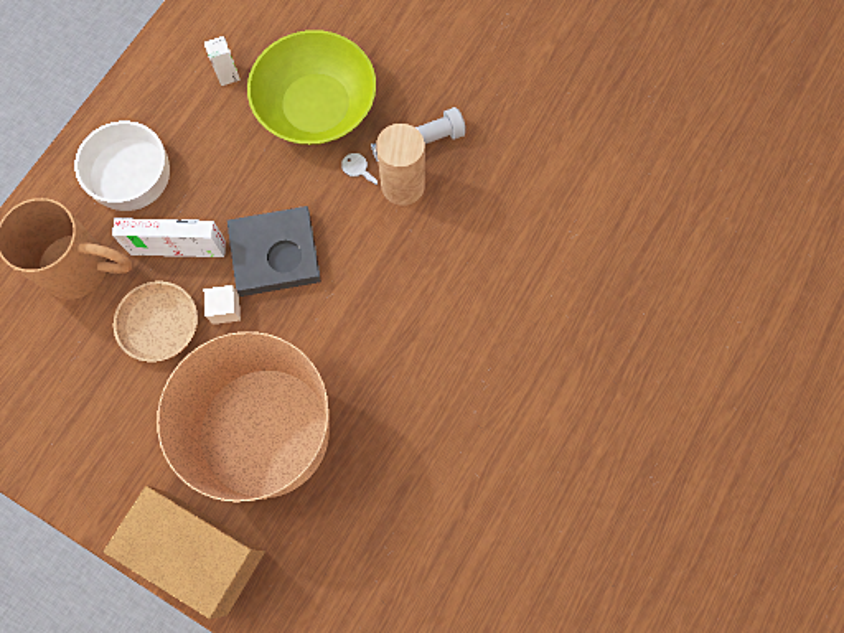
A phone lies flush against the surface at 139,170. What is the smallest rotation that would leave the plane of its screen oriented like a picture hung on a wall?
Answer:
90°.
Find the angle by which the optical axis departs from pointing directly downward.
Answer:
17°.
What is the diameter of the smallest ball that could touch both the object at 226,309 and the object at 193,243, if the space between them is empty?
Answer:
4.1 cm.
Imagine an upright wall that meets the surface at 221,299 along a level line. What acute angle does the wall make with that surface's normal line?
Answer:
0°.
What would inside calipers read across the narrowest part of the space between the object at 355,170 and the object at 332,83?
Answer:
2.2 cm.
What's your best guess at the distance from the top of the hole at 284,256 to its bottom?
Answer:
0.9 cm.
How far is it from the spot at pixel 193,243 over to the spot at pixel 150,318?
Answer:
9.0 cm.
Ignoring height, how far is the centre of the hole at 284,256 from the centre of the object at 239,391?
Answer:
17.5 cm.
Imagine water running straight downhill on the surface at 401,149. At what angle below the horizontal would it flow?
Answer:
0°.
